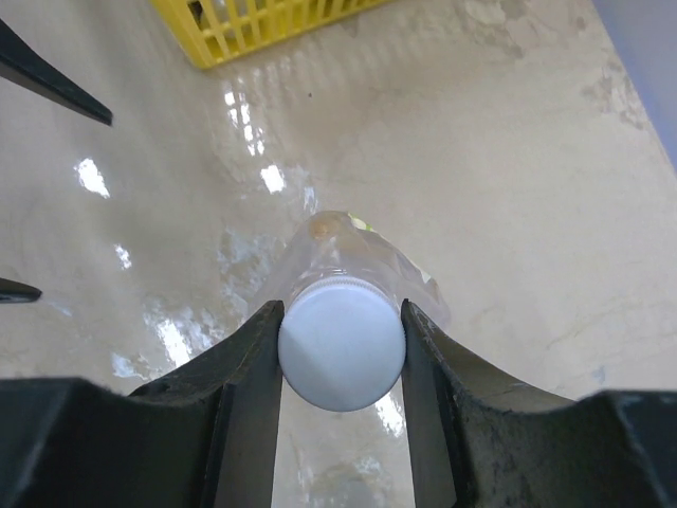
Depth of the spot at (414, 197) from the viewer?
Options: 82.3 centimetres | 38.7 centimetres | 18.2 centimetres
38.7 centimetres
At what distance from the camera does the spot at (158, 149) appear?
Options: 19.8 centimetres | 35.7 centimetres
35.7 centimetres
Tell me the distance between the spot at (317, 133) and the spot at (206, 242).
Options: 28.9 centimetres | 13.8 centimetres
13.8 centimetres
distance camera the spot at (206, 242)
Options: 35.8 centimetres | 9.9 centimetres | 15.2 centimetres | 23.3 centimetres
35.8 centimetres
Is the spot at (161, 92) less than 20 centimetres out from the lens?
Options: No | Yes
No
